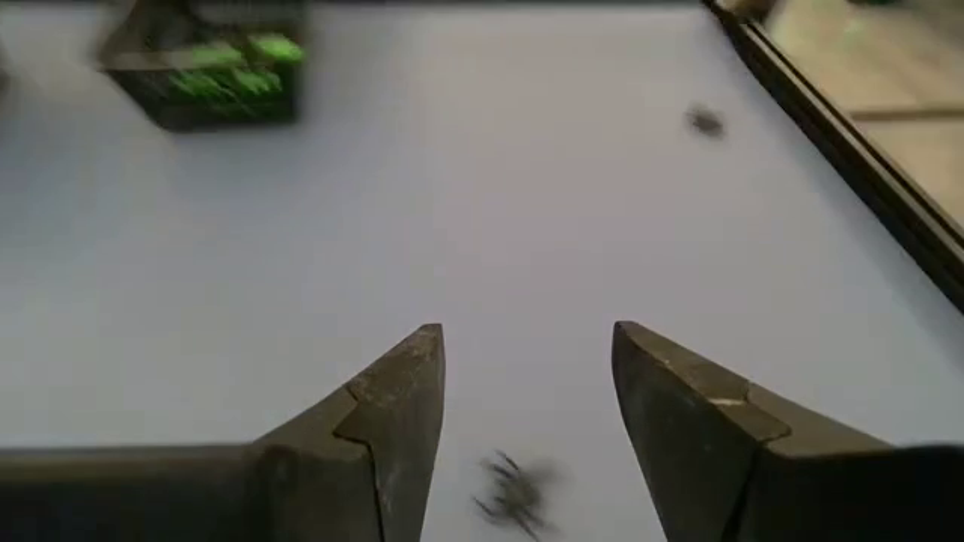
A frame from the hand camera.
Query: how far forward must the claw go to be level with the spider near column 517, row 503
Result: Approximately 47 mm.
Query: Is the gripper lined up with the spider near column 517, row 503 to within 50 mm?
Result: Nope
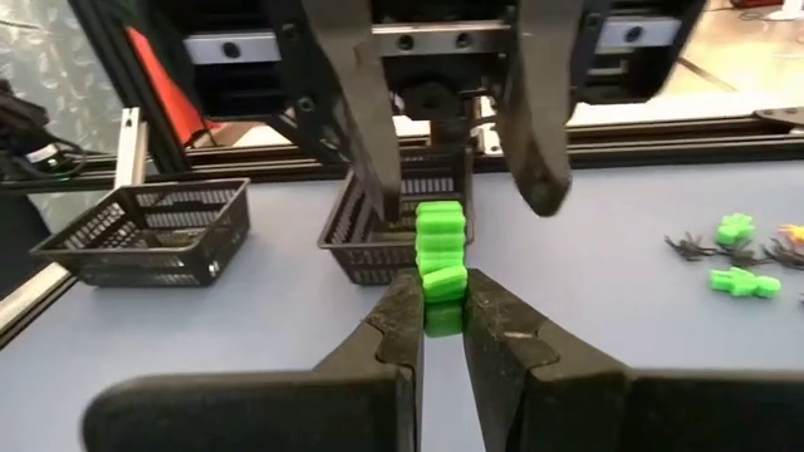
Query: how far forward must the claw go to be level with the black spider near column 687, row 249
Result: Approximately 191 mm.
